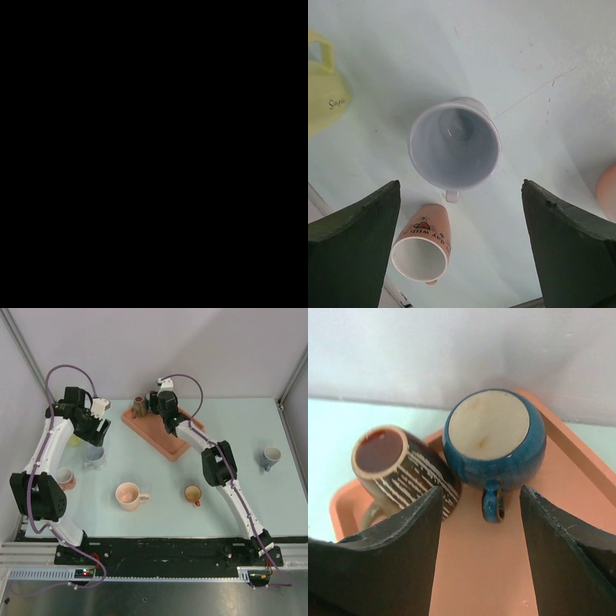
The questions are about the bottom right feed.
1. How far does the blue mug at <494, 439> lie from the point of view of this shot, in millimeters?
185 millimeters.
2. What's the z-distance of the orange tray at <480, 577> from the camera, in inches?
8.2 inches.
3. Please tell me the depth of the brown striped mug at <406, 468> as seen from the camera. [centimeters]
17.0 centimeters.
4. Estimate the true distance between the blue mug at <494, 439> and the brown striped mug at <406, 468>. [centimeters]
6.6 centimeters.
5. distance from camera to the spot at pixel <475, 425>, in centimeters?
19.4 centimeters.
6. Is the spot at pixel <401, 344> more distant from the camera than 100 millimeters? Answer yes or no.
Yes.
